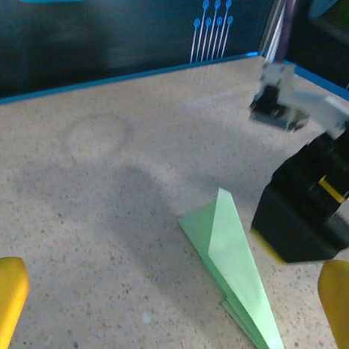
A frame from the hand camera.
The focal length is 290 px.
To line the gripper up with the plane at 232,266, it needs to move 63 millimetres right.
